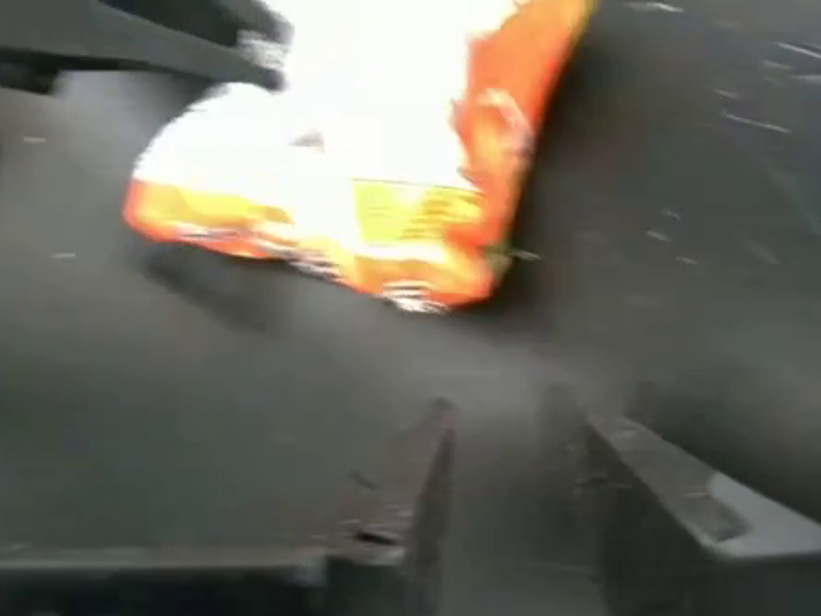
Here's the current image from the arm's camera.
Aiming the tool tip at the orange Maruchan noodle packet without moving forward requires 0.04 metres left and 0.04 metres up.
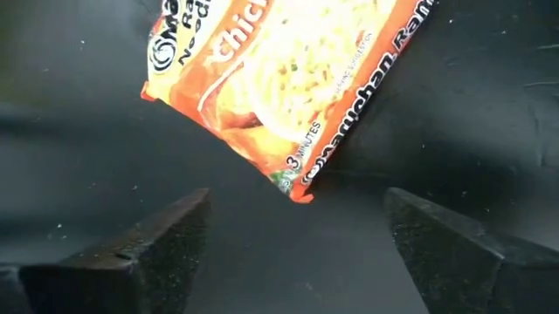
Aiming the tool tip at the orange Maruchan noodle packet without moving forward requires 0.01 metres left and 0.05 metres up.
